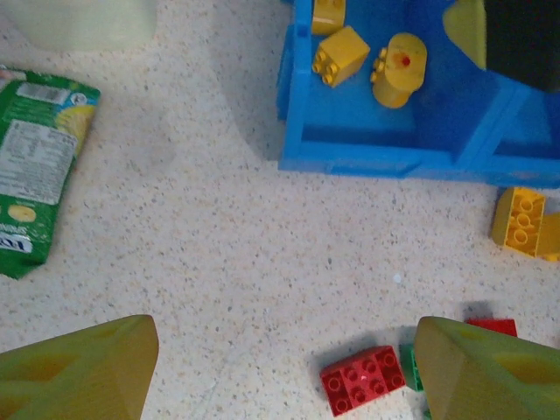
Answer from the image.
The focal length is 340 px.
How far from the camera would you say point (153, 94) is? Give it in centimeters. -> I'd estimate 32 cm.
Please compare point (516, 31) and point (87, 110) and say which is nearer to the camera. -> Point (516, 31) is nearer the lens.
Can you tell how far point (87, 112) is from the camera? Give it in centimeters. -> About 29 cm from the camera.
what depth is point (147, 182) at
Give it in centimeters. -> The depth is 30 cm.
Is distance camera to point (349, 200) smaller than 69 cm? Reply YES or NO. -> YES
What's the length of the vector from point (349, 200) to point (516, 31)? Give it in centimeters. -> That's roughly 18 cm.
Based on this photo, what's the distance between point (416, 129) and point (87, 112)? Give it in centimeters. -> Looks like 30 cm.
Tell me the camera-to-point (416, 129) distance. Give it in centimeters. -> It's 34 cm away.
